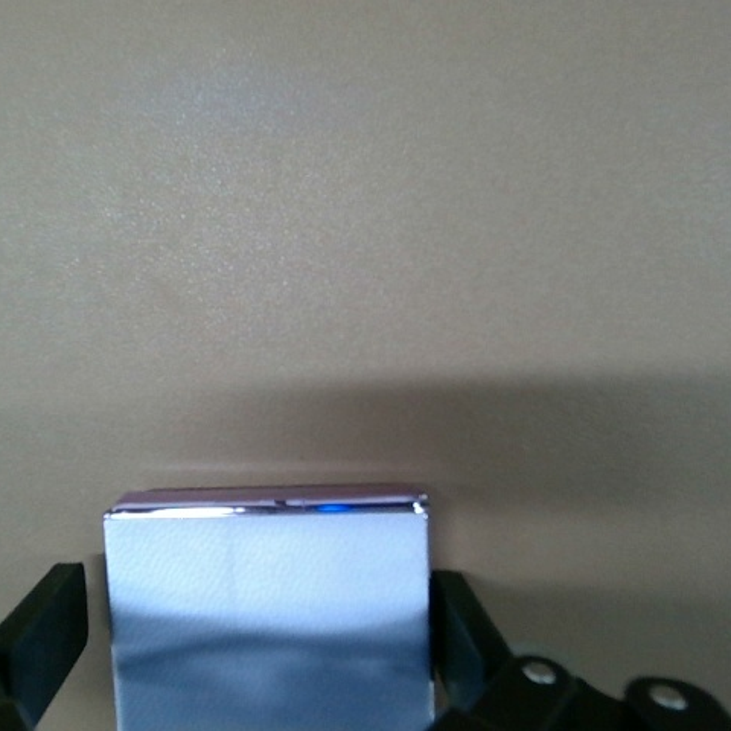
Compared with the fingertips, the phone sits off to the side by 0.003m right.
